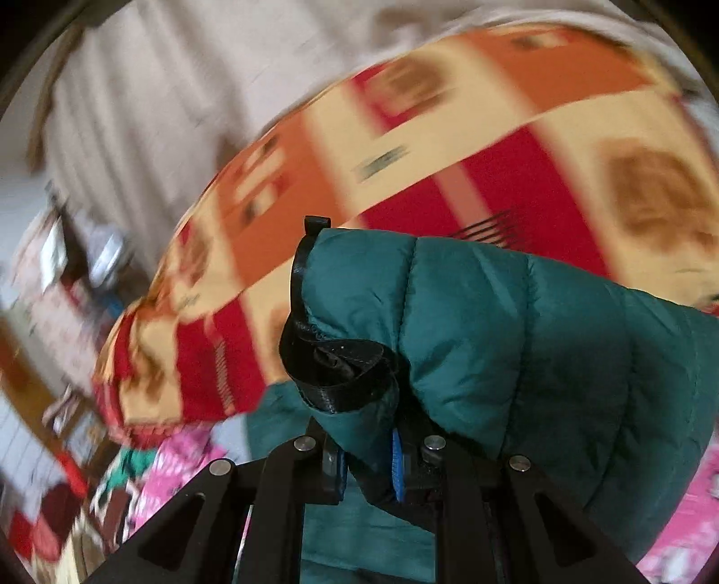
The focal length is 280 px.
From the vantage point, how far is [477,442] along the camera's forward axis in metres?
0.09

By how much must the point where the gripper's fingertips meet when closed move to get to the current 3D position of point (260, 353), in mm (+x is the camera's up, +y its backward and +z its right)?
(-24, -340, -180)

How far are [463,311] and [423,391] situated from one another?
3.1cm

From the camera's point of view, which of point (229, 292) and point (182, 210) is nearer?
point (229, 292)

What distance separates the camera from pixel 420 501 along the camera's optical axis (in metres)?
0.07

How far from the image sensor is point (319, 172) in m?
0.35

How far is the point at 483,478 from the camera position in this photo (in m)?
0.07

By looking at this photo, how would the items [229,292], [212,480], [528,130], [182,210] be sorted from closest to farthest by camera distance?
[212,480]
[528,130]
[229,292]
[182,210]

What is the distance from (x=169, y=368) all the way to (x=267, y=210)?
16.85 inches

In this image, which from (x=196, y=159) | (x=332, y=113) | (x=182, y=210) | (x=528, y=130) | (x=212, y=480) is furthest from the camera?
(x=182, y=210)

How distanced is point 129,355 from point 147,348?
6.0cm

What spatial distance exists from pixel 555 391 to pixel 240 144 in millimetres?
793

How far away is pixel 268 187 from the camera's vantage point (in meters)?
0.40

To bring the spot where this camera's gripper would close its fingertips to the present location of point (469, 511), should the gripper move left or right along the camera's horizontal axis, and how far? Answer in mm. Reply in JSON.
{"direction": "right", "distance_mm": 24}

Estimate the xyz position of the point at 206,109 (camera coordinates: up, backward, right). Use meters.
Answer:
(0.547, -0.483, -0.405)

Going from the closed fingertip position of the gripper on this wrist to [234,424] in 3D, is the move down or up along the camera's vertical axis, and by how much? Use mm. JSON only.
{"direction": "down", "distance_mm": 166}

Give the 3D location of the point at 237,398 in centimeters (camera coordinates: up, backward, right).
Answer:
(-16.0, -50.3, -25.0)

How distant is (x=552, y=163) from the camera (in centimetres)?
21.2

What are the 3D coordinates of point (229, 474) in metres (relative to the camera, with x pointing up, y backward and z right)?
(-0.045, -0.064, -0.038)

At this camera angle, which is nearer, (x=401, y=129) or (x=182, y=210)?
(x=401, y=129)

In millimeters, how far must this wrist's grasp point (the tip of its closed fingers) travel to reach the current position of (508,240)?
236

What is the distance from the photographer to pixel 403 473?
0.07m

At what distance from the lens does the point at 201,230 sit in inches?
19.80

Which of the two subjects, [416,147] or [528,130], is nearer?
[528,130]

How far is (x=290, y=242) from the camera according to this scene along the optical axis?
0.40 m

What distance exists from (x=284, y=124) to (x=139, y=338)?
59.0 centimetres

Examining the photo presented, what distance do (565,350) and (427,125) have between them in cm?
30.8
